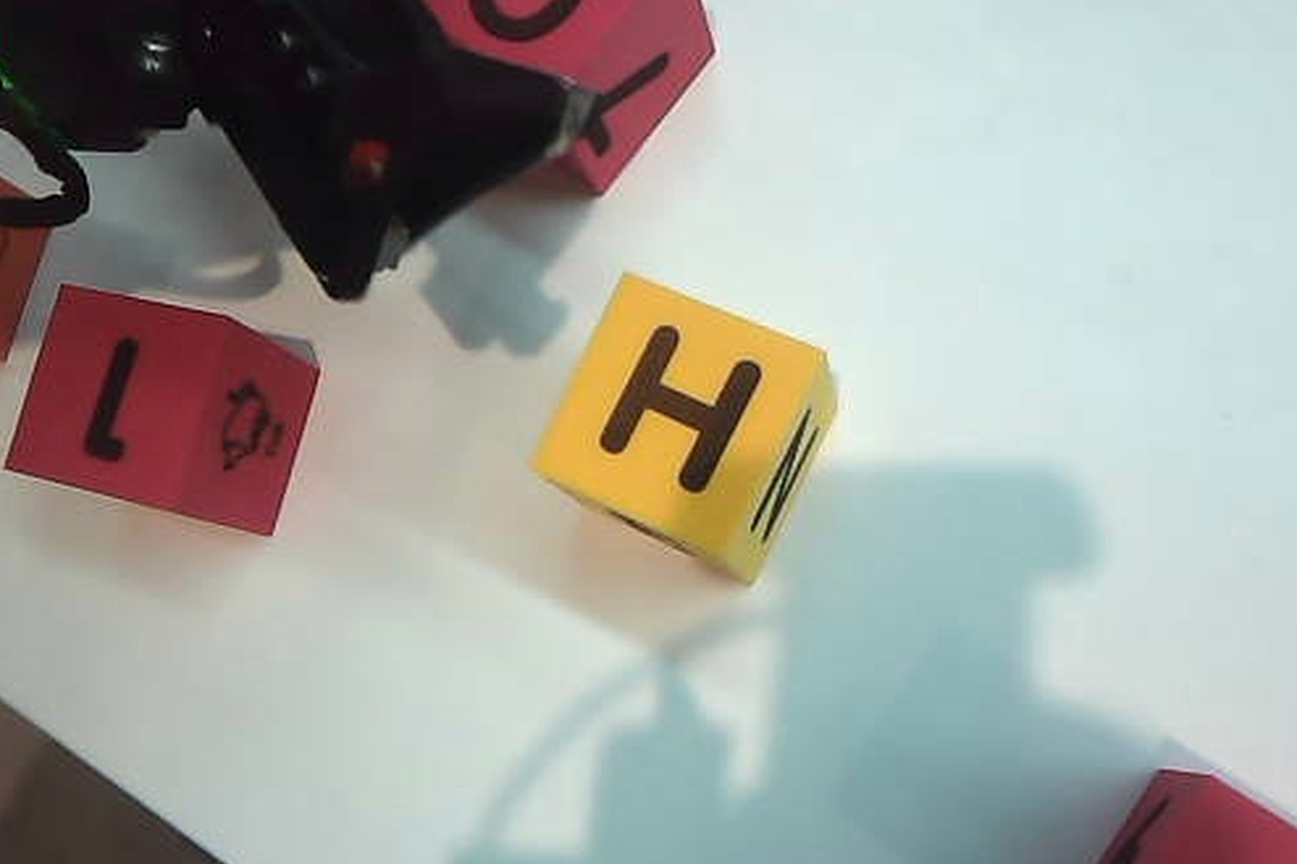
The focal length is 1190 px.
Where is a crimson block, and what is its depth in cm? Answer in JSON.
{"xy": [158, 403], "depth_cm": 29.6}
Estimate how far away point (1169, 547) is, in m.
0.275
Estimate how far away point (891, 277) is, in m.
0.304
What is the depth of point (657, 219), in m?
0.324
